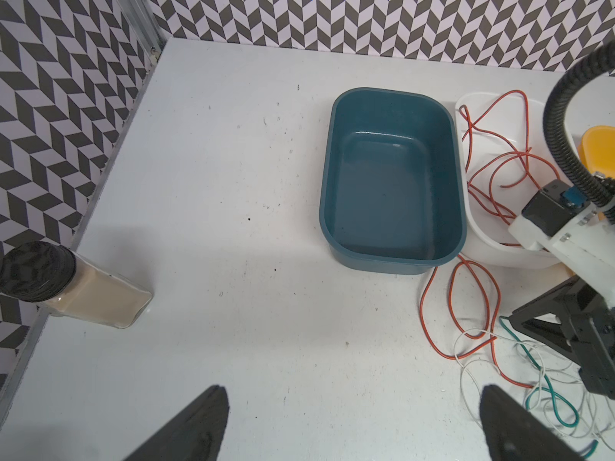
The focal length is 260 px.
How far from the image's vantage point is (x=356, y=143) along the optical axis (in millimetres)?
429

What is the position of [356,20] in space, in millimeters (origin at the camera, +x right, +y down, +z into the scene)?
(99, -379, 510)

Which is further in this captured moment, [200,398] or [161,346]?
[161,346]

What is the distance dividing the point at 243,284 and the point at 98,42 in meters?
0.444

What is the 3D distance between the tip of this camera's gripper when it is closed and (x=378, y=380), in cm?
21.8

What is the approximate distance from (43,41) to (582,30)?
2.924 ft

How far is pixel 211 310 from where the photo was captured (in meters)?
0.319

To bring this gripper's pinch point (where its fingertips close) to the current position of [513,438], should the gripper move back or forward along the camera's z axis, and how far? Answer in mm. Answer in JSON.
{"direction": "back", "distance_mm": 30}

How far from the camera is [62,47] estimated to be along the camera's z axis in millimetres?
418

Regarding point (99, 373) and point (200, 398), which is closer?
point (200, 398)

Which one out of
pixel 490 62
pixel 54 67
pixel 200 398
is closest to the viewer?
pixel 200 398

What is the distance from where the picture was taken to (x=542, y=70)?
532mm

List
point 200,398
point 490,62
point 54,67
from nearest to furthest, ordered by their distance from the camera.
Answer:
point 200,398, point 54,67, point 490,62

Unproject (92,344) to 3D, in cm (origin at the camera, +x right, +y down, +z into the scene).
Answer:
(-23.3, 11.8, 31.0)

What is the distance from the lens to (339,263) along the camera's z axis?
1.109 feet

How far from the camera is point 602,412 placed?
235mm

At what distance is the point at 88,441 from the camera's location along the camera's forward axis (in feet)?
0.878

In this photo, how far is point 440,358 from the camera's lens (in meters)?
0.278

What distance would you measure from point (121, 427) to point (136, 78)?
538mm

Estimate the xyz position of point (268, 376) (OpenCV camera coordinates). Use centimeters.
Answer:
(-4.0, 14.9, 28.0)

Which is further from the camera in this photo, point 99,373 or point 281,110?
point 281,110

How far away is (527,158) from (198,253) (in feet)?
1.745

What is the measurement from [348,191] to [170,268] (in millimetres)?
259

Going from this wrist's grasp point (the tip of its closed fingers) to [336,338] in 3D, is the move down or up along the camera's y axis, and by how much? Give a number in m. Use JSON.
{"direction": "down", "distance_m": 0.063}

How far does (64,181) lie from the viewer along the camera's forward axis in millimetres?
414

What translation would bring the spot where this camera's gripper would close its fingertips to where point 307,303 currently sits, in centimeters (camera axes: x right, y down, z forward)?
(-0.8, 2.9, 22.5)

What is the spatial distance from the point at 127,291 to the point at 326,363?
8.74 inches
